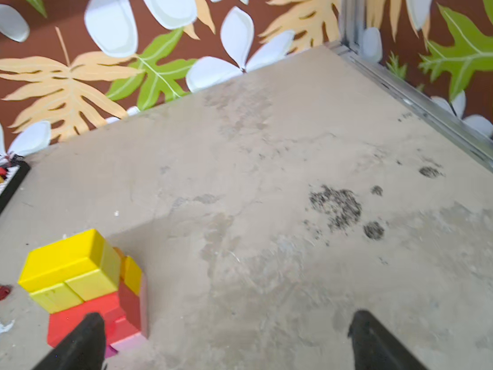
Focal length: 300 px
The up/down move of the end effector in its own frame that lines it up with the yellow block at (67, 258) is 77 millimeters down.
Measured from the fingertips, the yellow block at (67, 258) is 178 millimeters away.
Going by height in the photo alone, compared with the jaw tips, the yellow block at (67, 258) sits higher.
